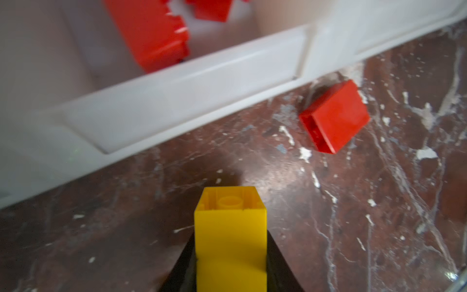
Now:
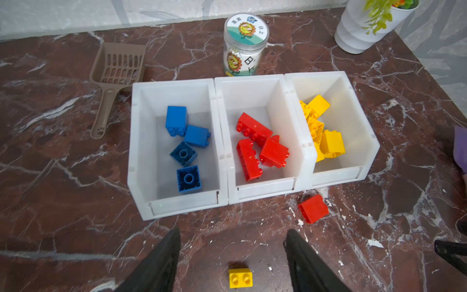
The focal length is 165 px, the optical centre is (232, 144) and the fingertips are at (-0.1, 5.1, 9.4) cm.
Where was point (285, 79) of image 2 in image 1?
out of view
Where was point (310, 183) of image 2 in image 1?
[355, 43]
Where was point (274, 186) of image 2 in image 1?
[239, 76]
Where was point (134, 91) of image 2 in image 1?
out of view
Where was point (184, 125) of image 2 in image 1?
out of view
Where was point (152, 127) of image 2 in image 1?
out of view
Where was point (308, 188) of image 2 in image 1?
[328, 71]
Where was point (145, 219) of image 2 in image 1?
out of view
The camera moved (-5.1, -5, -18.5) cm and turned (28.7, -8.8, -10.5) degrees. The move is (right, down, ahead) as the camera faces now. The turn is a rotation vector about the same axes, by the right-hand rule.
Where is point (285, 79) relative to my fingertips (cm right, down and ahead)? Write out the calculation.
Match in image 1: out of view, so can't triangulate
Depth by eye ≈ 28.0 cm
Right of the camera ≈ 9.0 cm
Down from the camera ≈ -10.4 cm
Offset = (right, down, depth) − fingertips = (9.0, -10.4, 28.0) − (-0.1, 5.1, 9.4) = (9.1, -15.5, 18.6) cm
Between the fingers? no
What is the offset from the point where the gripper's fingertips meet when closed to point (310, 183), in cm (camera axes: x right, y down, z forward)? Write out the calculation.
Match in image 1: (355, 43)
Lens distortion: small
Without the rotation = (355, 43) rotated by (-28.7, 8.8, 10.5) degrees = (389, 154)
Disparity in x = 389 − 310 = 79 px
Pixels from centre = 389 − 232 = 157 px
Depth = (focal length × move right − pixels from centre × move ahead) ÷ disparity = (165 × (-5.1) − 157 × (-18.5)) ÷ 79 = (-841.5 − (-2904.5)) ÷ 79 = 2063 ÷ 79 = 26.1 cm
Right of the camera ≈ 12.3 cm
Down from the camera ≈ 5.7 cm
Offset = (right, down, depth) − fingertips = (12.3, 5.7, 26.1) − (-0.1, 5.1, 9.4) = (12.4, 0.6, 16.7) cm
Between the fingers? no
